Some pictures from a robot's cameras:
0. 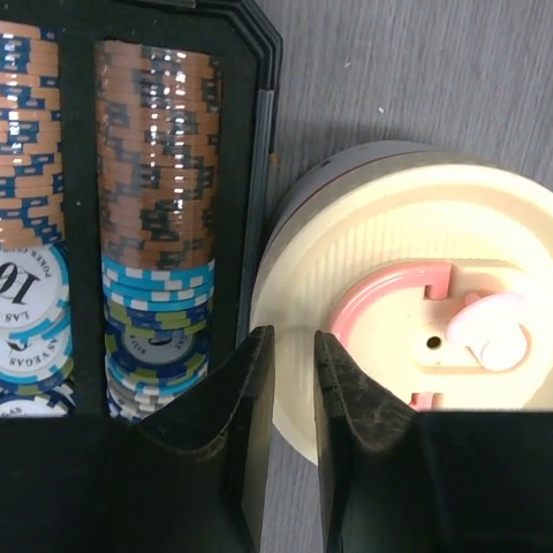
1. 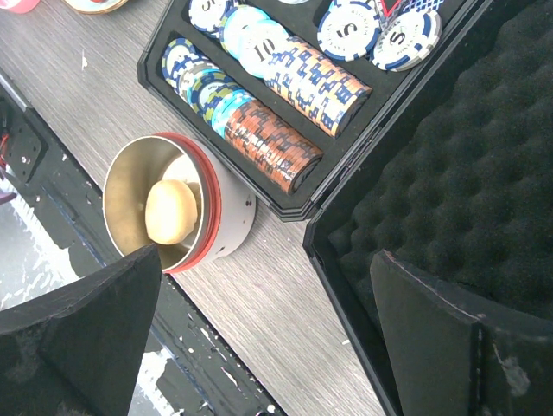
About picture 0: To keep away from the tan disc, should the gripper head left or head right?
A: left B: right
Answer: A
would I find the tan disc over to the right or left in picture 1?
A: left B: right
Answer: A
